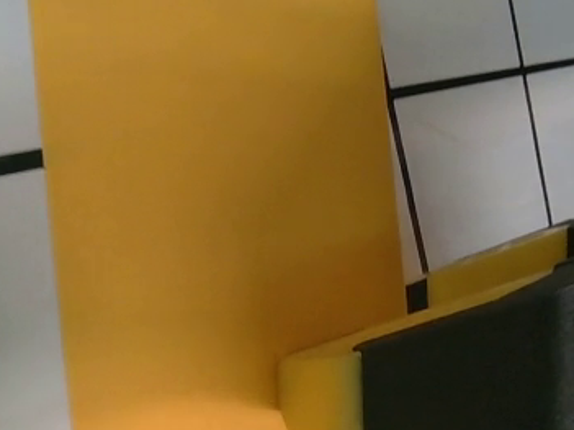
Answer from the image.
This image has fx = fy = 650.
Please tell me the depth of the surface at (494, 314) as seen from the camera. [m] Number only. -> 0.098
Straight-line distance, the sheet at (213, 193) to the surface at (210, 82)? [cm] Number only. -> 2.7
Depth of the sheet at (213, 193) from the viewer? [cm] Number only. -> 15.4
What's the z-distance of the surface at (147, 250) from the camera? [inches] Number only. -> 5.5
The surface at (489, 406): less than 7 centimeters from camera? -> no
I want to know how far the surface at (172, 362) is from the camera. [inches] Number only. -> 5.6
